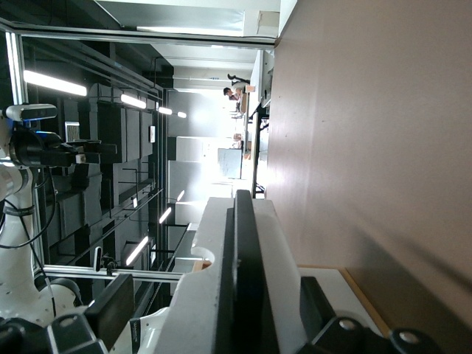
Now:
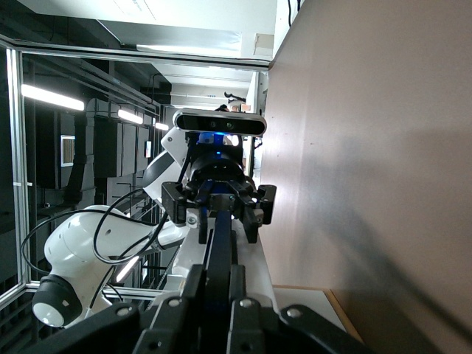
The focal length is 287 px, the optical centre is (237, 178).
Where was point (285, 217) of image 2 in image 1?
[295, 197]
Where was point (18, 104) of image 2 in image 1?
[21, 90]
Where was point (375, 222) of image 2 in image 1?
[395, 198]
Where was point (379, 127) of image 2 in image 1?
[400, 99]
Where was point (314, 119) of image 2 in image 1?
[326, 95]
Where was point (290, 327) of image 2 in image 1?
on the gripper
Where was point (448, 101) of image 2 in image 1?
out of view
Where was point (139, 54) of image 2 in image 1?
[138, 35]
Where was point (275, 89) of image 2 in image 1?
[282, 67]
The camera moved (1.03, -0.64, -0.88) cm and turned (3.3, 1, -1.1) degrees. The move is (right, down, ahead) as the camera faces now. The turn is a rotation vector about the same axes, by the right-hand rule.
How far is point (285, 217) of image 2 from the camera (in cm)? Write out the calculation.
In image 1: (295, 197)
Lens distortion: small
Corrected for the turn = (295, 197) rotated by (-3.3, -1, 1.1) degrees = (290, 215)
Parallax in x = 290 - 285 = 5 px, too small to triangulate
Estimated depth ≈ 74.2 cm
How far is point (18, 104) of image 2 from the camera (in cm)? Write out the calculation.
In image 1: (21, 90)
Lens distortion: small
Corrected for the turn = (21, 90) rotated by (-3.3, -1, 1.1) degrees = (18, 103)
Parallax in y = 103 - 104 = -1 px, too small to triangulate
Estimated depth ≈ 138.5 cm
